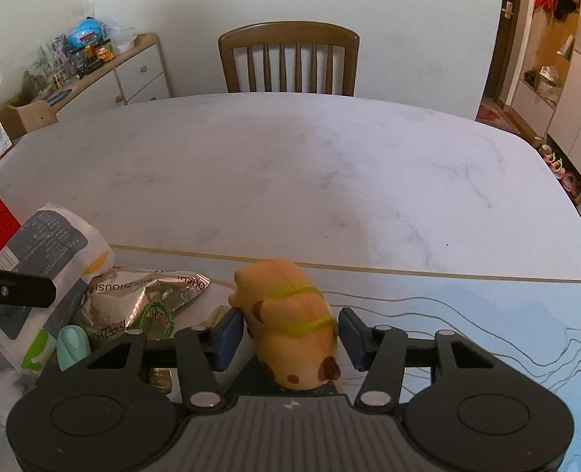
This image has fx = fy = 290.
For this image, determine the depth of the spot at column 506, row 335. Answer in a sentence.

The depth of the spot at column 506, row 335 is 155 mm.

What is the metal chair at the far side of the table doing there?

The chair at the far side is wooden rather than metal, and it is simply standing by the table.

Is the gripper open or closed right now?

The gripper is open, with its black fingers spread apart.

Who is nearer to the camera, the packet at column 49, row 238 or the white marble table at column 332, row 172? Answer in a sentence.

Between the packet at column 49, row 238 and the white marble table at column 332, row 172, the one closer to the camera is the packet.

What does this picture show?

A black gripper reaches over a pale table towards an upright orange-brown object, with crumpled shiny packaging on the left and a wooden chair at the far side.

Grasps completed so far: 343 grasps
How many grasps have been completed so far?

So far, 343 grasps have been completed.

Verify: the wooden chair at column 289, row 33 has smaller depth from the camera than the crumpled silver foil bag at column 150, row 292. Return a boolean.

False

